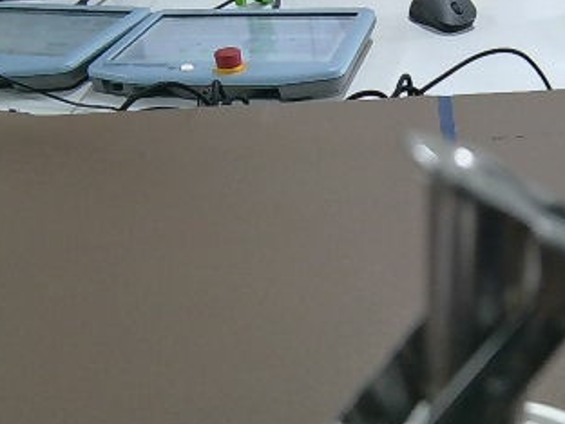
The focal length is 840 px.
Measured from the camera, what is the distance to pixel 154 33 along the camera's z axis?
1.068 metres

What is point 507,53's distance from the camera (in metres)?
0.983

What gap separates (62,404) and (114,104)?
1.975ft

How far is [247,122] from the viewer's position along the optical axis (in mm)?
637

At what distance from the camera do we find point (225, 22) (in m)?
1.089

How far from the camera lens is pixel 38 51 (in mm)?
1052

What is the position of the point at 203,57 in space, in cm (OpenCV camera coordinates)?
(-8.8, -17.5, 98.1)

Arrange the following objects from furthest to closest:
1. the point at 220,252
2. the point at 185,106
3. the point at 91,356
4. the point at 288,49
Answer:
the point at 288,49 → the point at 185,106 → the point at 220,252 → the point at 91,356

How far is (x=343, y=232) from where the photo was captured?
0.488 meters

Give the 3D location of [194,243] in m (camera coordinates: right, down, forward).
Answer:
(-0.050, 0.019, 0.495)

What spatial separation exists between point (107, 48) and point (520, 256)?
94.7 cm

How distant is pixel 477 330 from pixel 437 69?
32.43 inches

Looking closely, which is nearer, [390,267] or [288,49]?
[390,267]

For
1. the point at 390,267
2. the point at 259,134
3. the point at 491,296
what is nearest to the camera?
the point at 491,296

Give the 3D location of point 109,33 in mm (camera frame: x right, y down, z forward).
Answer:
(-209, -217, 1073)

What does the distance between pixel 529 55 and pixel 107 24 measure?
0.535 m

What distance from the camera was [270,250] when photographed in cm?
48.0

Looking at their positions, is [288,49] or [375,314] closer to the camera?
[375,314]

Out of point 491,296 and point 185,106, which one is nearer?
point 491,296

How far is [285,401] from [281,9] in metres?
0.804

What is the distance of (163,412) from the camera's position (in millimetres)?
375

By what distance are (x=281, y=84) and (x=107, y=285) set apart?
469mm

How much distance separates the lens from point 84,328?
43.6 cm
